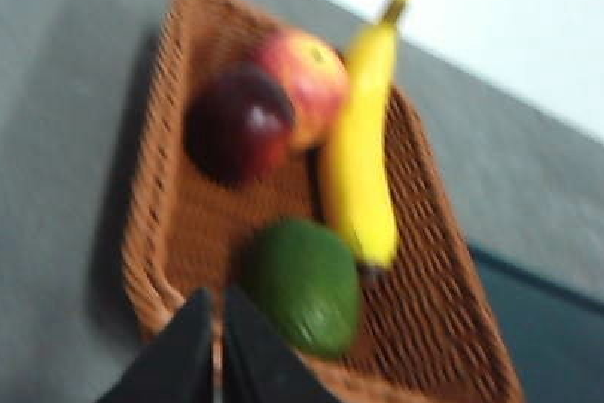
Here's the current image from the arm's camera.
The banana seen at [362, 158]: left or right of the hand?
right
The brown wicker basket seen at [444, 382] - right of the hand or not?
yes
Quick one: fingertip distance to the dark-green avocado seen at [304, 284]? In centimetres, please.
17.5 cm
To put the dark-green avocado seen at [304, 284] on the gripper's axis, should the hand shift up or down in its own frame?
down
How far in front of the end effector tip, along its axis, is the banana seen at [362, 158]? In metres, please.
0.282 m
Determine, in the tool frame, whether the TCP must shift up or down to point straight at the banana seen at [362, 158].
down
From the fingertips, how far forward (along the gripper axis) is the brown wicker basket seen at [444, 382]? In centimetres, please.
16.1 cm
